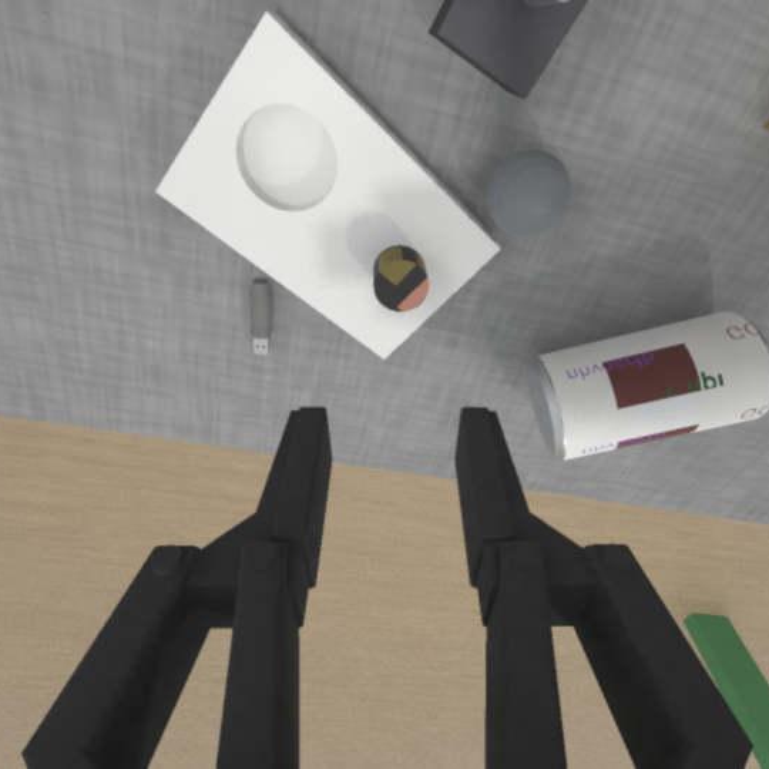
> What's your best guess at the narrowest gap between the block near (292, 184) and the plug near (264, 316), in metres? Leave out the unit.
0.01
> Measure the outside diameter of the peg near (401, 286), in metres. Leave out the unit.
0.03
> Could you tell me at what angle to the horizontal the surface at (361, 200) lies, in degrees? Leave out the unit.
0
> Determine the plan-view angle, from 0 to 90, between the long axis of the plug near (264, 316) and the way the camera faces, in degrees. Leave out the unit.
10
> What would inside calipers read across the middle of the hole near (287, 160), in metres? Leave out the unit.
0.05
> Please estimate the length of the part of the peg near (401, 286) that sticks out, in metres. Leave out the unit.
0.02
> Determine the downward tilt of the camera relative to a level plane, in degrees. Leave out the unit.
54
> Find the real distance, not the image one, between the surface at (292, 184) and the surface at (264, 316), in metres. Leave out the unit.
0.08
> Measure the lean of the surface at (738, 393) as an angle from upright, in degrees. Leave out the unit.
75
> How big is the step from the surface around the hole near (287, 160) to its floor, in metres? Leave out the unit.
0.01
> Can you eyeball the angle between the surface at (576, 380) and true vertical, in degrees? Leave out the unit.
27
